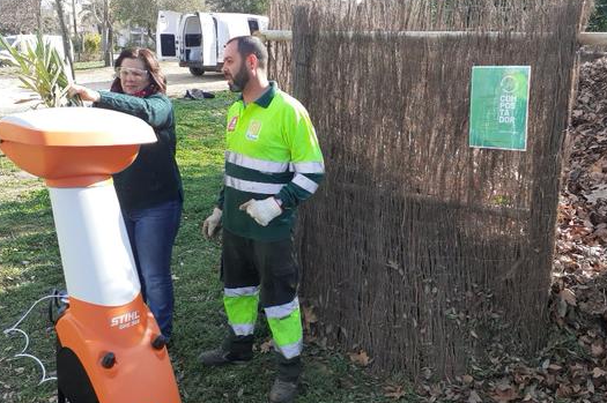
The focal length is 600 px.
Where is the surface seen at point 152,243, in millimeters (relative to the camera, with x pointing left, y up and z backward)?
(960, -265, -3853)

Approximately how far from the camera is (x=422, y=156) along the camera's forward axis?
386cm

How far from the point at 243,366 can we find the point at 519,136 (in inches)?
89.4

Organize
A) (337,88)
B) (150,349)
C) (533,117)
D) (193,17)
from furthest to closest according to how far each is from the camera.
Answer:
(193,17)
(337,88)
(533,117)
(150,349)

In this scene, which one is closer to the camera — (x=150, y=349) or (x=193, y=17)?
(x=150, y=349)

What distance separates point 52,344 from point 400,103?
2963 mm

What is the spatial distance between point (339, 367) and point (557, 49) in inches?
93.1

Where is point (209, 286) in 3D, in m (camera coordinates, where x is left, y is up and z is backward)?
(0.80, -0.74, -5.21)

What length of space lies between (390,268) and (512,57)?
1.52m

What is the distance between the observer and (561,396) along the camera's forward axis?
3.49 meters

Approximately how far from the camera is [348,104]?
4103 mm

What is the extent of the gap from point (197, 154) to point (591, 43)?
307 inches

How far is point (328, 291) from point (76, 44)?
4325 cm

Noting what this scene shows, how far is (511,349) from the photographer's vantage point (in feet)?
12.2

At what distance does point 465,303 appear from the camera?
3.80m

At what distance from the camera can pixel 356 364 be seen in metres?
4.02

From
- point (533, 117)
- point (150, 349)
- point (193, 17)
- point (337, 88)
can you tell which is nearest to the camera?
point (150, 349)

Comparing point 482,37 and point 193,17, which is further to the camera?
point 193,17

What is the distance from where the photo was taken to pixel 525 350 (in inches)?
146

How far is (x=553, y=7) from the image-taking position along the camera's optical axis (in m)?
3.36

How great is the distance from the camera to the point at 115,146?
2770mm

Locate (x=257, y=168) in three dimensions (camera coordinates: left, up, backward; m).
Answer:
(0.26, 0.19, -3.42)

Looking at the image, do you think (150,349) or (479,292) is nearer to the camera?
(150,349)
